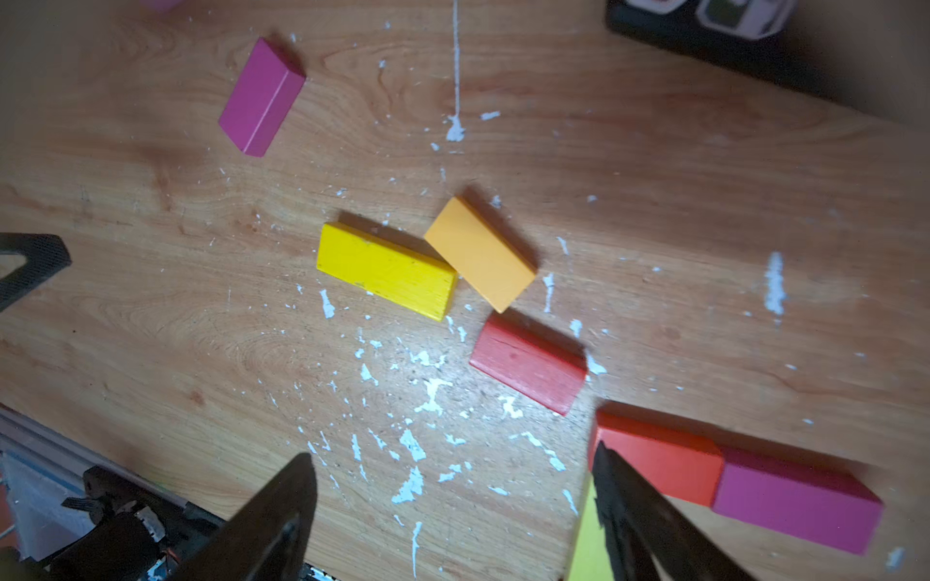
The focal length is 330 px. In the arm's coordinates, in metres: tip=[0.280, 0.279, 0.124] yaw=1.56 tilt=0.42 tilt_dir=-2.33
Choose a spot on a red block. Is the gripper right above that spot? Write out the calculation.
Red block: at (518, 358)
Spot straight below the gripper: (510, 349)
Error right in the image: about 0.004 m
Error up in the image: about -0.004 m
Image right, in the arm's axes = (cos(yaw), sin(yaw)) = (cos(1.56), sin(1.56)) = (0.011, 1.000)
Image up, in the arm's axes = (-sin(yaw), cos(yaw)) = (-1.000, 0.011)
Move = error right * image right + error up * image up = 0.004 * (0.011, 1.000) + (-0.004) * (-1.000, 0.011) = (0.004, 0.004) m
Goal = tip + move = (0.280, 0.279) + (0.004, 0.004) = (0.284, 0.283) m
Length of the move = sqrt(0.004^2 + 0.004^2) = 0.006 m
Lined up (within 0.02 m)? 0.006 < 0.02, so yes
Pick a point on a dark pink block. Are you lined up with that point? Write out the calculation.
Dark pink block: at (815, 505)
Spot straight below the gripper: (510, 349)
Error right in the image: about 0.144 m
Error up in the image: about -0.054 m
Image right, in the arm's axes = (cos(yaw), sin(yaw)) = (cos(1.56), sin(1.56)) = (0.011, 1.000)
Image up, in the arm's axes = (-sin(yaw), cos(yaw)) = (-1.000, 0.011)
Move = error right * image right + error up * image up = 0.144 * (0.011, 1.000) + (-0.054) * (-1.000, 0.011) = (0.056, 0.143) m
Goal = tip + move = (0.280, 0.279) + (0.056, 0.143) = (0.336, 0.422) m
Length of the move = sqrt(0.056^2 + 0.143^2) = 0.154 m
Lined up (within 0.02 m)? 0.154 >= 0.02, so no
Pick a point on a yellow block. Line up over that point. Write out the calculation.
Yellow block: at (376, 265)
Spot straight below the gripper: (510, 349)
Error right in the image: about -0.084 m
Error up in the image: about 0.042 m
Image right, in the arm's axes = (cos(yaw), sin(yaw)) = (cos(1.56), sin(1.56)) = (0.011, 1.000)
Image up, in the arm's axes = (-sin(yaw), cos(yaw)) = (-1.000, 0.011)
Move = error right * image right + error up * image up = -0.084 * (0.011, 1.000) + 0.042 * (-1.000, 0.011) = (-0.043, -0.084) m
Goal = tip + move = (0.280, 0.279) + (-0.043, -0.084) = (0.237, 0.195) m
Length of the move = sqrt((-0.043)^2 + (-0.084)^2) = 0.094 m
Lined up to begin with (within 0.02 m)? 0.094 >= 0.02, so no
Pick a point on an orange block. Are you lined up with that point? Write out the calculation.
Orange block: at (676, 458)
Spot straight below the gripper: (510, 349)
Error right in the image: about 0.086 m
Error up in the image: about -0.044 m
Image right, in the arm's axes = (cos(yaw), sin(yaw)) = (cos(1.56), sin(1.56)) = (0.011, 1.000)
Image up, in the arm's axes = (-sin(yaw), cos(yaw)) = (-1.000, 0.011)
Move = error right * image right + error up * image up = 0.086 * (0.011, 1.000) + (-0.044) * (-1.000, 0.011) = (0.045, 0.086) m
Goal = tip + move = (0.280, 0.279) + (0.045, 0.086) = (0.325, 0.365) m
Length of the move = sqrt(0.045^2 + 0.086^2) = 0.097 m
Lined up (within 0.02 m)? 0.097 >= 0.02, so no
